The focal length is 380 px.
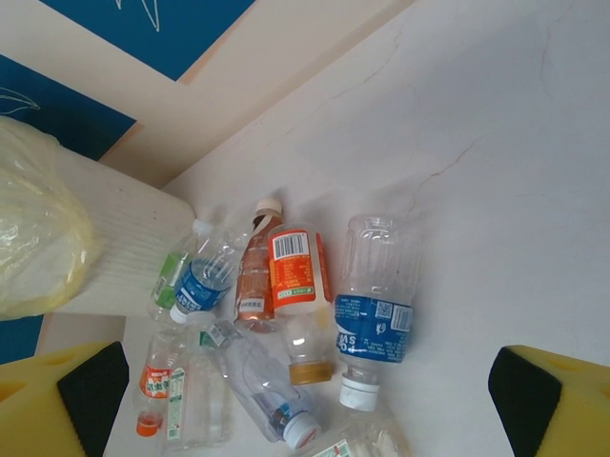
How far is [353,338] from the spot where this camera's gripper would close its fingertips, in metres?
0.21

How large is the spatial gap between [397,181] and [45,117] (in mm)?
590

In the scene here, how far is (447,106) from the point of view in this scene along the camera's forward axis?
0.36 meters

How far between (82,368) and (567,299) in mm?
290

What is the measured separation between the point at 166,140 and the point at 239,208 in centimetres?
22.5

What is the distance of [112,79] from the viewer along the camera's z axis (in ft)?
1.78

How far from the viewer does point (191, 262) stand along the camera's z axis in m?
0.51

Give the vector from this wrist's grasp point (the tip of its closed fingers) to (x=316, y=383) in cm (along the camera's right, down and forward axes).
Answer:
(1.3, 12.4, 28.6)

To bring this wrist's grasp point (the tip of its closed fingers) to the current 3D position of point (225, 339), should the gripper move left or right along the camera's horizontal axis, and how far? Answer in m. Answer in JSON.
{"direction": "left", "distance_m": 0.089}

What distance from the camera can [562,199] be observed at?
0.899 feet

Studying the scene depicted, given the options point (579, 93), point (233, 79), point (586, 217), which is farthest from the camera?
point (233, 79)

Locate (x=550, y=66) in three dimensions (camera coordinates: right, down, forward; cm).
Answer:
(20.5, -13.5, 30.7)

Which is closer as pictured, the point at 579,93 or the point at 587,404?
the point at 587,404

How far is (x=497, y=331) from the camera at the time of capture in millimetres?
280

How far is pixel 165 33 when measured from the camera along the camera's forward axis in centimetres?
47.5

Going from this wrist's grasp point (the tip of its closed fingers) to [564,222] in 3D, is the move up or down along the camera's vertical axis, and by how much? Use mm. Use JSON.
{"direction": "up", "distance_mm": 38}

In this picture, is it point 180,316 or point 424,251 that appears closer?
point 424,251

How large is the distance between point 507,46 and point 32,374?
16.08 inches

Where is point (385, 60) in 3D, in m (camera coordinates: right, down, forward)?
(0.098, -0.200, 0.442)

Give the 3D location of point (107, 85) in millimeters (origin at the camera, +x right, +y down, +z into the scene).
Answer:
(-292, -214, 552)

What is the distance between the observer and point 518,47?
33.2 centimetres

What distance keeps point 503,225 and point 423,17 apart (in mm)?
265

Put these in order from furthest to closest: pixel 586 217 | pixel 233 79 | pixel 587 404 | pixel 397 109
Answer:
pixel 233 79 → pixel 397 109 → pixel 586 217 → pixel 587 404

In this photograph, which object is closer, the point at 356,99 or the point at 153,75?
the point at 356,99

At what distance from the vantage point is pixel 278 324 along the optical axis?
39.2 centimetres

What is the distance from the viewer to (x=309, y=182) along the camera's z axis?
0.47m

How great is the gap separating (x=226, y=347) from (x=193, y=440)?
117 millimetres
